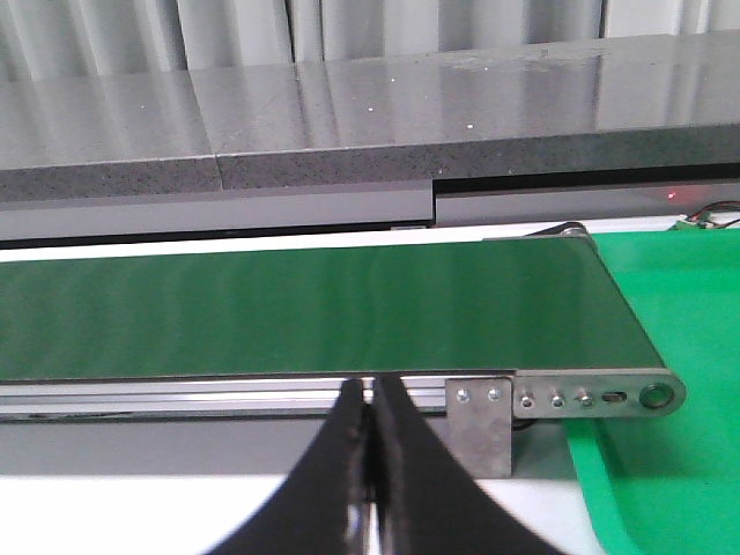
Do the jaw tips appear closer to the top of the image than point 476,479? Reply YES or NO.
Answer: YES
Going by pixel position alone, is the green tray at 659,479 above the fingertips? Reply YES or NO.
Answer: NO
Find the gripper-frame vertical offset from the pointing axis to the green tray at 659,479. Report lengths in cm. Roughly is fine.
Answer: 14 centimeters down
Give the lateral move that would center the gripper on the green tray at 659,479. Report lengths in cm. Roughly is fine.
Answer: 15 centimeters right
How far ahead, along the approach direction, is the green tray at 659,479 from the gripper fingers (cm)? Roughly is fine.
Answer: around 14 centimeters
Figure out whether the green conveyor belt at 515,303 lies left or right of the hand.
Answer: right
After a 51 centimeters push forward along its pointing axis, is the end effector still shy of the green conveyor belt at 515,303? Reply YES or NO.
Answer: NO
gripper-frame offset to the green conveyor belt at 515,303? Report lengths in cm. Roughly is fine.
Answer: 9 centimeters right, then 7 centimeters down, then 21 centimeters forward
